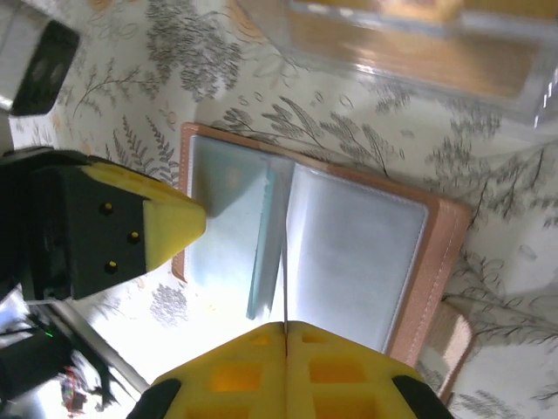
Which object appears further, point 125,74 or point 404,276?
point 125,74

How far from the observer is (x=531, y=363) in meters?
0.121

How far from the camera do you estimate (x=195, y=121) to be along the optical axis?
0.201 m

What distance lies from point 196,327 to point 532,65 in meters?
0.236

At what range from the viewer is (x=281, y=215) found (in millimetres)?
163

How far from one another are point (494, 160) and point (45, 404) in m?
0.677

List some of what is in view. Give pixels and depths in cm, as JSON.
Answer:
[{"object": "card holder", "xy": [357, 244], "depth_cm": 14.2}]

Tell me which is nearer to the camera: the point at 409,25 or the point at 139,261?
the point at 409,25

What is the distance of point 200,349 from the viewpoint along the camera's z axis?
248mm

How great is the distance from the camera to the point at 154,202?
0.156 metres

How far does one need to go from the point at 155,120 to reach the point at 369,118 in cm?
14.8

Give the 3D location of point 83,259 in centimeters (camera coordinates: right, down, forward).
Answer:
(-8.8, 2.2, 15.0)

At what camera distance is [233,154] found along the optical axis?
17.4 centimetres

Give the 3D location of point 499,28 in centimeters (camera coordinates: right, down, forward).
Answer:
(6.9, -5.7, 10.6)

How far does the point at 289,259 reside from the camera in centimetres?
16.5

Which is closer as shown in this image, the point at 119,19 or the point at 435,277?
the point at 435,277

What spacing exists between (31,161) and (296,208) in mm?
119

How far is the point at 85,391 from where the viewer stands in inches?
15.61
